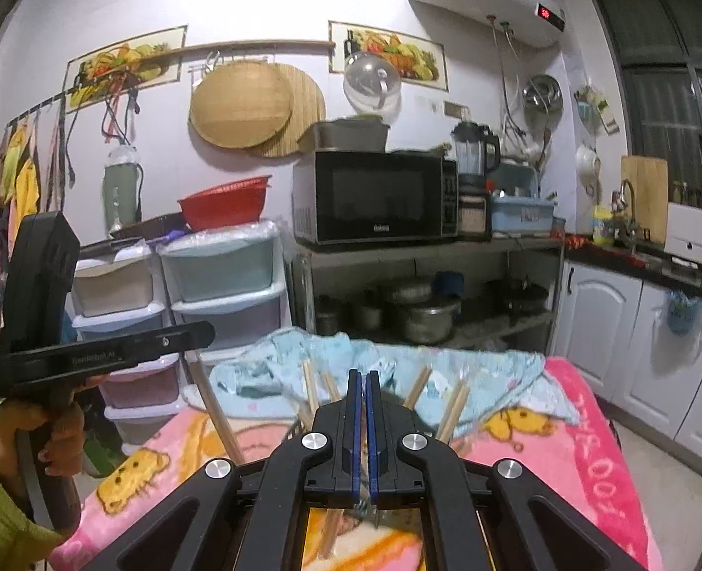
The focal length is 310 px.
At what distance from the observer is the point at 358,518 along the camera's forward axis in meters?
0.29

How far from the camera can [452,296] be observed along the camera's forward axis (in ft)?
3.61

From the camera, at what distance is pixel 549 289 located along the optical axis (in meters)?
1.27

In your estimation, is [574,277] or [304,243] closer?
[304,243]

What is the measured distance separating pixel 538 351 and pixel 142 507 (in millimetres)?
1640

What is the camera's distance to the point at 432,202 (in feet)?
2.90

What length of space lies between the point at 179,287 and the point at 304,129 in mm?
711

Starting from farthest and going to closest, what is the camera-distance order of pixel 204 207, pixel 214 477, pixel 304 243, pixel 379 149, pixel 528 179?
pixel 528 179 → pixel 304 243 → pixel 379 149 → pixel 204 207 → pixel 214 477

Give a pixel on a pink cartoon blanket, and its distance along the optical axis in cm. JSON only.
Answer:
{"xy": [590, 426], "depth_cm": 37.2}

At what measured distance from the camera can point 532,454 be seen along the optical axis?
0.35 m

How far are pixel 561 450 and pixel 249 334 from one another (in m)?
0.82

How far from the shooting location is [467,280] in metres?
1.46

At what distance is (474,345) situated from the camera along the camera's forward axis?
1.08 metres

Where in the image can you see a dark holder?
[296,432]

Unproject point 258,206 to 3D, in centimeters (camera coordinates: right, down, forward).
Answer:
(-26.3, -22.6, 82.4)

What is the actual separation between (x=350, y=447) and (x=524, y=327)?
1.33 metres

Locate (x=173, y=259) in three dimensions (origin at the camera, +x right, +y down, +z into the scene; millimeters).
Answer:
(-478, -75, 727)

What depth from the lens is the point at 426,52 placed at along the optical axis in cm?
112.2

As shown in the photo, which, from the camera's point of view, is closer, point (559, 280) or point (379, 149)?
point (379, 149)
